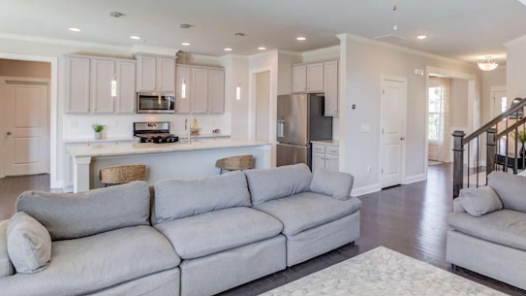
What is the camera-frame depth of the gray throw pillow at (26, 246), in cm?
194.6
